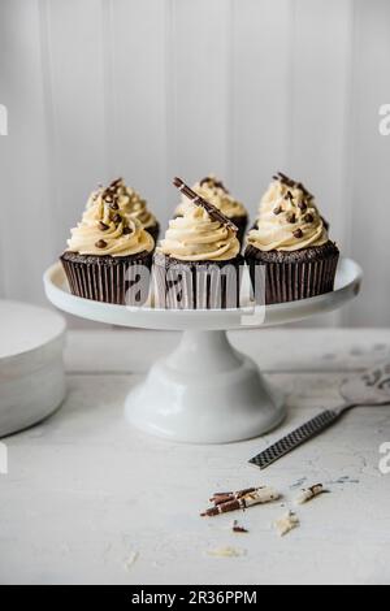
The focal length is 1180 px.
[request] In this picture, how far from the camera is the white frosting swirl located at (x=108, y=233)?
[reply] 0.898 m
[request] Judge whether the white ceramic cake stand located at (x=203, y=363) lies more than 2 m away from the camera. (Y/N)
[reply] N
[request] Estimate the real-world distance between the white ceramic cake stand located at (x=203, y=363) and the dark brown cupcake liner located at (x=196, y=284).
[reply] 0.073 m
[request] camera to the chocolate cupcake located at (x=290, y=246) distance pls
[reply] 0.893 m
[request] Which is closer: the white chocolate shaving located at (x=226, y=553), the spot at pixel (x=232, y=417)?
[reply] The white chocolate shaving located at (x=226, y=553)
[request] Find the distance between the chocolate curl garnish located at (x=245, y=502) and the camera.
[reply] 0.802 m
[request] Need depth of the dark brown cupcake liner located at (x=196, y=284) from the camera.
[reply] 0.872 m
